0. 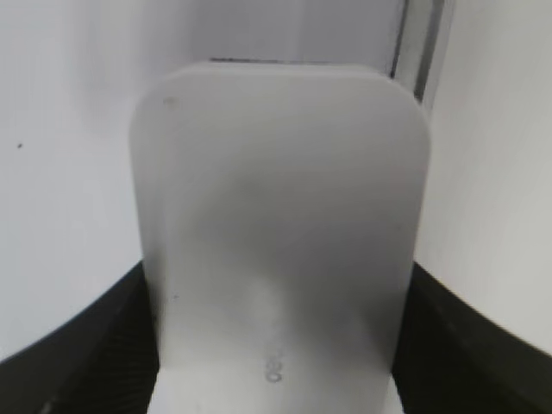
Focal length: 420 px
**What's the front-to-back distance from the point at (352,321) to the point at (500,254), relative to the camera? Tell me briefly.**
Estimated 4.5 inches.

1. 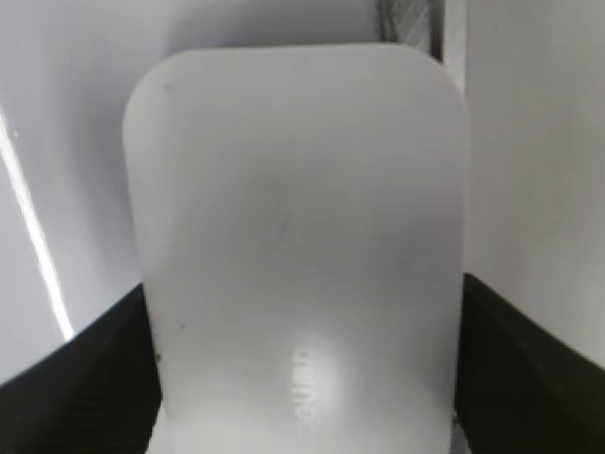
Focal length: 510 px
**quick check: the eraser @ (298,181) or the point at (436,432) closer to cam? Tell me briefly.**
The nearer one is the eraser @ (298,181).

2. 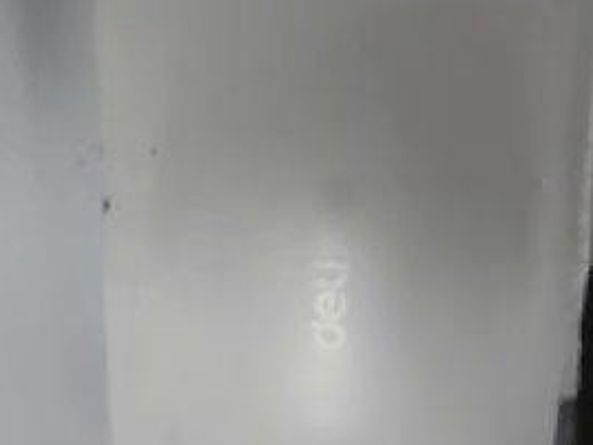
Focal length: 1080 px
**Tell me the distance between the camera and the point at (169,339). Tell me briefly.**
It's 6.3 inches away.

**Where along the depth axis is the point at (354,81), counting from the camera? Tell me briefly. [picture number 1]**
I'd estimate 3.3 inches.

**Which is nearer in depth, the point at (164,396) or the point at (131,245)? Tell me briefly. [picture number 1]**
That would be the point at (164,396).

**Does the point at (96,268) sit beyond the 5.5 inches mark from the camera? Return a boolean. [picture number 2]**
true

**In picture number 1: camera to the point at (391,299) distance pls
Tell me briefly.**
It's 3.8 inches away.

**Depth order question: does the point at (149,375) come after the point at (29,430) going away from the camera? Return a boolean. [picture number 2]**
false

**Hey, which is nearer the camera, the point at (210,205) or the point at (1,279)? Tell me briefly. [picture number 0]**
Should be the point at (210,205).

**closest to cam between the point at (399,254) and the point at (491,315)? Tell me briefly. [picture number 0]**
the point at (399,254)

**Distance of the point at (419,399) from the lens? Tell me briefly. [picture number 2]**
It's roughly 6.4 inches from the lens.

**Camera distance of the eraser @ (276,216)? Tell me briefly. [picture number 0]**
3.7 inches from the camera.

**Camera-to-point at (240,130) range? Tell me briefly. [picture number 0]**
Depth: 3.4 inches.

